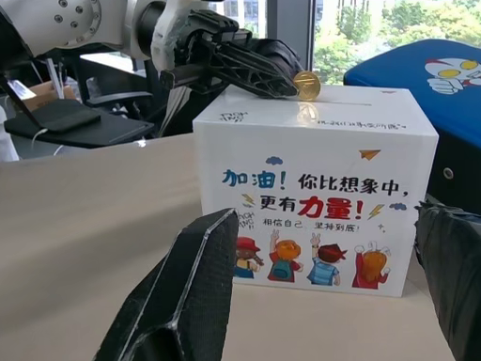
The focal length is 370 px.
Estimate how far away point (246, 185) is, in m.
0.271
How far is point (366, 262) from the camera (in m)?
0.282
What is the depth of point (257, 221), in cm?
28.1
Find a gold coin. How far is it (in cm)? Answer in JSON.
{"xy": [306, 81], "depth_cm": 29.7}
